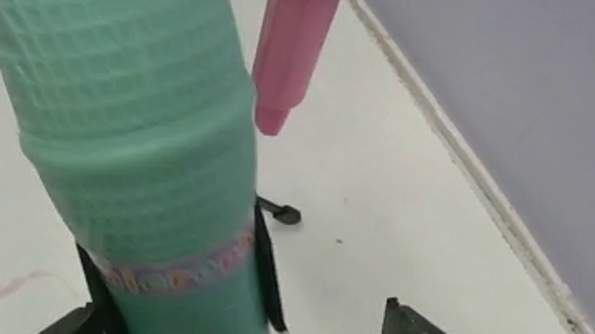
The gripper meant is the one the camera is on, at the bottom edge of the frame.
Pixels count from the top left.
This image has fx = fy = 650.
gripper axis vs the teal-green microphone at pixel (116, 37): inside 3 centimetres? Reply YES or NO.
NO.

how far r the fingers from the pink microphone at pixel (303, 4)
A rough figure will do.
19 centimetres.

